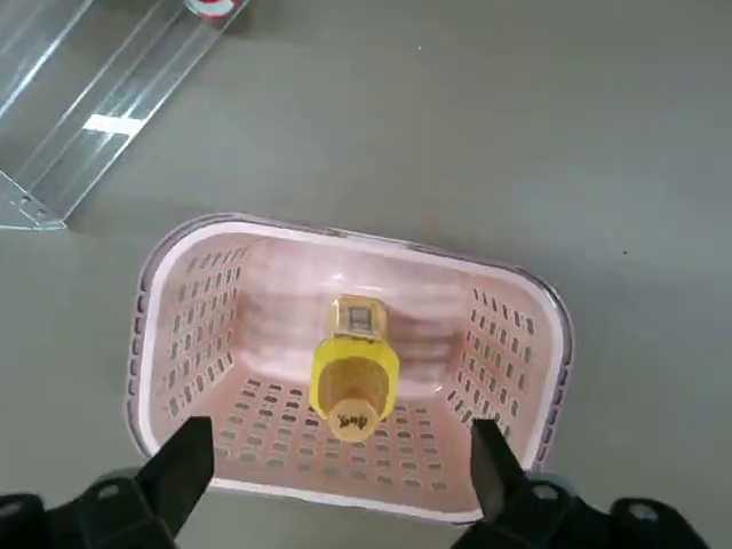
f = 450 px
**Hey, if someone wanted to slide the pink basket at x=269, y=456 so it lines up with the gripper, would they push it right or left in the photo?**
Right.

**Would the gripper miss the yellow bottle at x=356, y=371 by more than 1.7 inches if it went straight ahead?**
Nope.

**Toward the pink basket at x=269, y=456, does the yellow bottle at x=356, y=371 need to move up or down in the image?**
Down.

